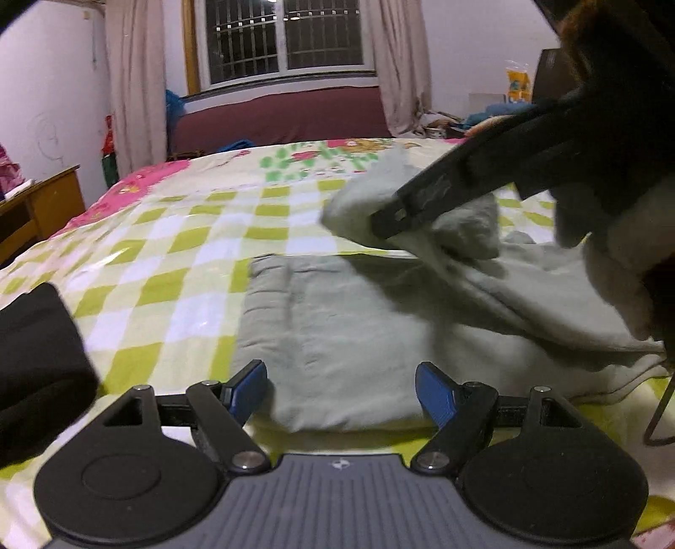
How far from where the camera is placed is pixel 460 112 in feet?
6.664

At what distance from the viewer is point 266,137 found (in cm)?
194.5

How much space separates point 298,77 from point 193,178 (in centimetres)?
170.4

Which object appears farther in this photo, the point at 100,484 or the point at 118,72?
the point at 118,72

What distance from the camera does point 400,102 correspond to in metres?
1.875

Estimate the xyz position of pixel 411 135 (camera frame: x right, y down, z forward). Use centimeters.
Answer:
(50.1, -108.2, 193.9)

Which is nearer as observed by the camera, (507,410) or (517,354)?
(507,410)

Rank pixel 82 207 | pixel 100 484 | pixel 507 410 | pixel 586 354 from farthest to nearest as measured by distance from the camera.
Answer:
pixel 82 207 → pixel 586 354 → pixel 507 410 → pixel 100 484

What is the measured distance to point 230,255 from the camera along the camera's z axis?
0.335m

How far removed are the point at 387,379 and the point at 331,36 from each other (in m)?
2.634

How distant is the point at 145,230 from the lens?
423 millimetres

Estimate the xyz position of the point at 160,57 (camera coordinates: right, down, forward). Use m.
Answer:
(-1.318, -1.739, 1.553)

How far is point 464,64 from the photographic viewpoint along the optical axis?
182.2cm

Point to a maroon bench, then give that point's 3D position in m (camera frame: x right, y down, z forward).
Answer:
[283, 114], at (-0.382, -1.232, 1.911)

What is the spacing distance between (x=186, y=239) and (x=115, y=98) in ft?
7.429

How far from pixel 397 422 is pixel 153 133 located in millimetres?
2430

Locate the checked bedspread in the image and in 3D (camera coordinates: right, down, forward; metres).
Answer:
(186, 254), at (-0.187, -0.047, 0.354)

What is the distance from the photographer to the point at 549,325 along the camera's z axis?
158mm

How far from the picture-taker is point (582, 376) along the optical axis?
145 mm
